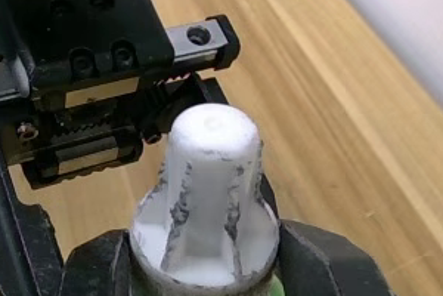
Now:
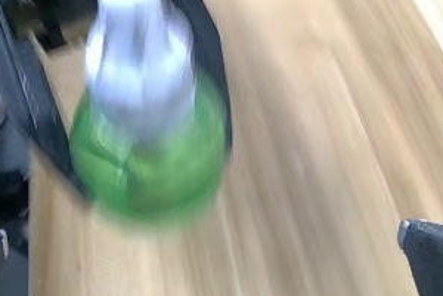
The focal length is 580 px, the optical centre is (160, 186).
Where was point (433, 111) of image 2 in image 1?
[402, 251]
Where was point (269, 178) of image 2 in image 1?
out of view
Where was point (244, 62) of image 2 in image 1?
hidden
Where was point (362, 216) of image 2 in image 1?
out of view
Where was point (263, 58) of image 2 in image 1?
hidden
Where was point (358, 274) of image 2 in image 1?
out of view
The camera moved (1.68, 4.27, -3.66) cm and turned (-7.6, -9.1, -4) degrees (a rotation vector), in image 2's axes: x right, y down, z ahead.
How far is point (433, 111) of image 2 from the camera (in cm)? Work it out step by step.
Match in image 1: (402, 251)
Lens distortion: small
Corrected for the turn = (402, 251) rotated by (7.6, 9.1, 4) degrees = (513, 197)
Disparity in y = 197 - 111 = 86 px
Pixels from centre = 197 - 186 = 11 px
Depth = (focal length * move down - pixels from centre * move ahead) / disparity = (580 * 4.27 - 11 * (-3.66)) / 86 = (2476.6 - (-40.26)) / 86 = 2516.86 / 86 = 29.3 cm
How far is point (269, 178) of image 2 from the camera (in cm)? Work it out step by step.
Match in image 1: out of view, so can't triangulate
Estimated depth ~ 28.1 cm
